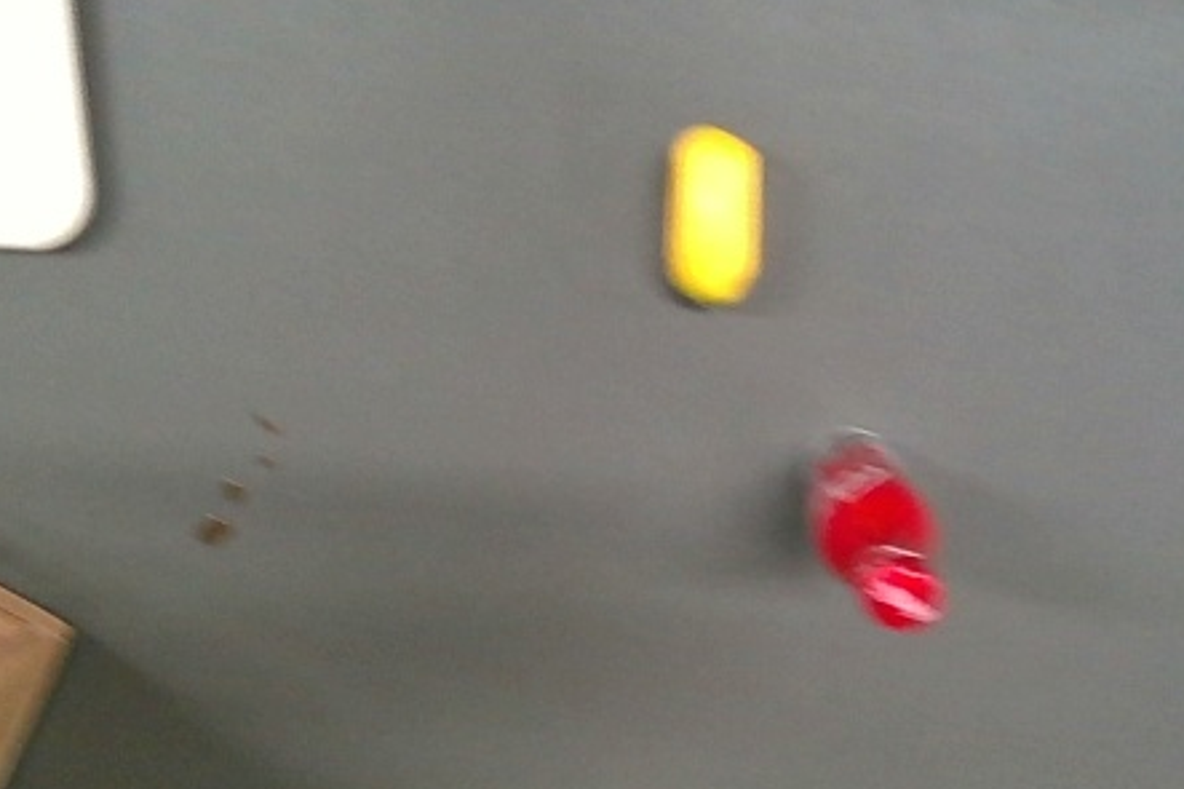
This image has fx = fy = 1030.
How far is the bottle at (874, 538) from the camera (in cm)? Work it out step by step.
Actual span ≈ 5.2 cm
Endpoints: (831, 571), (925, 501)
Apparent span = sqrt((925 - 831)^2 + (571 - 501)^2) = 117 px
Depth = focal length * actual span / apparent span = 1030 * 5.2 / 117 = 45.8 cm
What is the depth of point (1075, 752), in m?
0.604
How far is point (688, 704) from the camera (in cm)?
60.2
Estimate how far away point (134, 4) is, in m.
0.505
